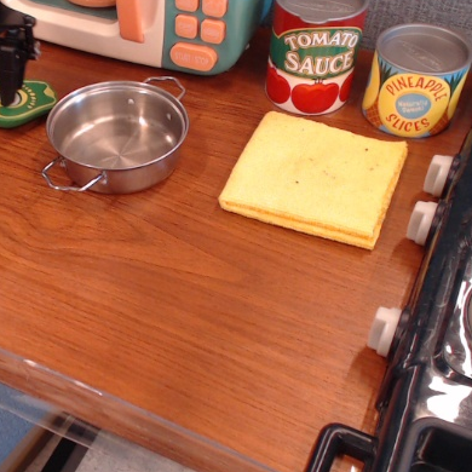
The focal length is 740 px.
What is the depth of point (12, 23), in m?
0.507
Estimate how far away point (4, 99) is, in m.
0.542
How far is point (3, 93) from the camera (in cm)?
53.8
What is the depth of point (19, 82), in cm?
55.5
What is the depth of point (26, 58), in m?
0.523
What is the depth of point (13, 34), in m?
0.518
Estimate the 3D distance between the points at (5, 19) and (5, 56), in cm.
2.5
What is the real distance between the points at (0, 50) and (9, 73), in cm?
1.8
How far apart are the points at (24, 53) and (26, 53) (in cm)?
0.1
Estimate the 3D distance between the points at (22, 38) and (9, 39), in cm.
1.3
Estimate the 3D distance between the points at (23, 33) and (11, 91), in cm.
4.4
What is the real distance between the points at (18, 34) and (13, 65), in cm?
2.2
